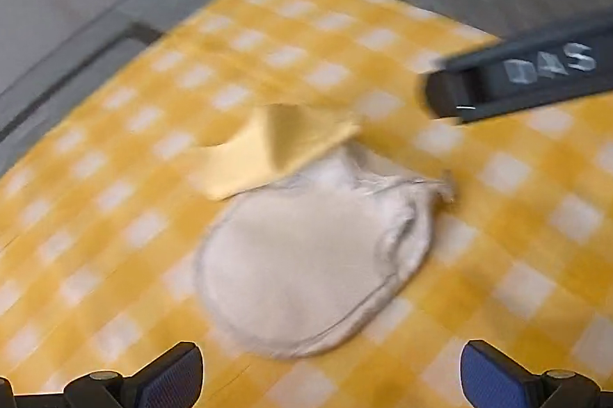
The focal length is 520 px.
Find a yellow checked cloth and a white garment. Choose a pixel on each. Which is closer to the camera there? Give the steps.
Yellow checked cloth: at (581, 253), depth ≈ 27.1 cm
White garment: at (307, 256), depth ≈ 30.0 cm
Depths: 27.1 < 30.0
Closer: yellow checked cloth
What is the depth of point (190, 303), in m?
0.30
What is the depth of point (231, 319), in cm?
28.6
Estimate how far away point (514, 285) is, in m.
0.27
